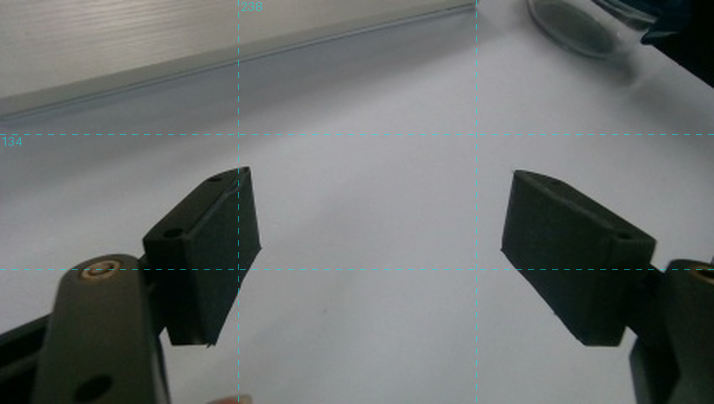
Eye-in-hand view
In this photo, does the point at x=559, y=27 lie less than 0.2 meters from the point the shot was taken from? no
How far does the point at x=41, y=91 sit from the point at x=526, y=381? 0.276 meters
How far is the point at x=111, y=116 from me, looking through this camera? 0.192 meters
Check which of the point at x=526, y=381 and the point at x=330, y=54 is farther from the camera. the point at x=330, y=54
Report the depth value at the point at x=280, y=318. 0.163 meters
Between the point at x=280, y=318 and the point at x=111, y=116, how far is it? 0.139 meters
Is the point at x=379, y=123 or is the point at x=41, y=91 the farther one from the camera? the point at x=379, y=123
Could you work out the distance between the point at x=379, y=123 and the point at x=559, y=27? 0.285 meters
